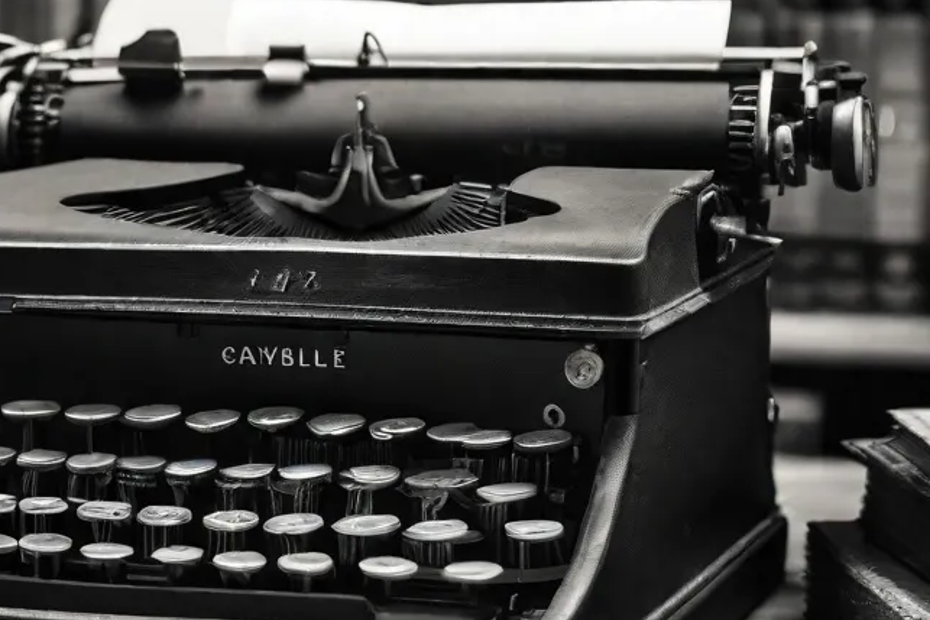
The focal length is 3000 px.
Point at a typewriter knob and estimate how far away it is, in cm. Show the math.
Location: (854, 143)
Edge pixels: (854, 97), (855, 190)
Span in pixels = sqrt((855 - 854)**2 + (190 - 97)**2) = 93 px
Physical span ~ 3.4 cm
Depth = focal length * physical span / span in pixels = 3000 * 3.4 / 93 = 109.7 cm
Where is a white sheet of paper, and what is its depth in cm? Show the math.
Location: (489, 29)
Edge pixels: (187, 52), (725, 33)
Span in pixels = sqrt((725 - 187)**2 + (52 - 33)**2) = 538 px
Physical span ~ 21.5 cm
Depth = focal length * physical span / span in pixels = 3000 * 21.5 / 538 = 119.9 cm
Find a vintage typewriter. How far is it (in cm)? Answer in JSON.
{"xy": [326, 370], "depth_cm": 104.0}
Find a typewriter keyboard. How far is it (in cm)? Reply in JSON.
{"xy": [219, 512], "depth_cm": 100.5}
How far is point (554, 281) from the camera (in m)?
0.992
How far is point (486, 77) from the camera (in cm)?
116.6
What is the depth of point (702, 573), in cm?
107.2
